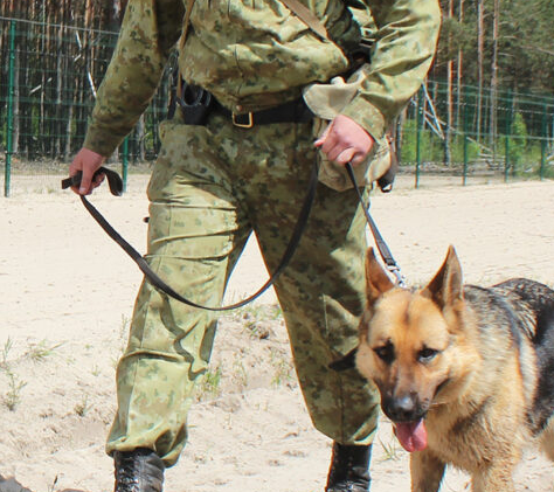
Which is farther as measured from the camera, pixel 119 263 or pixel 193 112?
pixel 119 263

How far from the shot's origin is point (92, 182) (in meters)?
3.89

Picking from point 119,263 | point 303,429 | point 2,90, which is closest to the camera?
point 303,429

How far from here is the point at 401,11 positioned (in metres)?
3.44

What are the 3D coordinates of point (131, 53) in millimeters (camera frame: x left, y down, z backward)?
(483, -641, -3817)

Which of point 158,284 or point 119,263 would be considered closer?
point 158,284

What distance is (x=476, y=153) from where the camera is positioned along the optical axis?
28752 mm

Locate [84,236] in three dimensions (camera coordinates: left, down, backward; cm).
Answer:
(199, -9, -1195)

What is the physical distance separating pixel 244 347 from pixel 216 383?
2.18ft

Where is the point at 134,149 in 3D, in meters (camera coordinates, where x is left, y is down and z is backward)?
(2.77, -1.89, -22.57)

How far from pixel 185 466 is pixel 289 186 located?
67.9 inches

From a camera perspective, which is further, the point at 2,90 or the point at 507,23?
the point at 507,23

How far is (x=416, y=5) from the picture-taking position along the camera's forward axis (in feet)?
11.3

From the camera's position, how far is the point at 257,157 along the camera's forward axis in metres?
3.56

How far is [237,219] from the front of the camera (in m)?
3.66

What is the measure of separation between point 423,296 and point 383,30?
31.6 inches

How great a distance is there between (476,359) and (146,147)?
1988cm

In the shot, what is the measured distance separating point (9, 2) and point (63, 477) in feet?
112

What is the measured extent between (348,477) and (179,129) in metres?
1.27

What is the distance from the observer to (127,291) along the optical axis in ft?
27.6

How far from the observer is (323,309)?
12.1 feet

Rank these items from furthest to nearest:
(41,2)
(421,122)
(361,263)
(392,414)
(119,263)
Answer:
(41,2)
(421,122)
(119,263)
(361,263)
(392,414)

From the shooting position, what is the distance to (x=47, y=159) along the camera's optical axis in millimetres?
17144
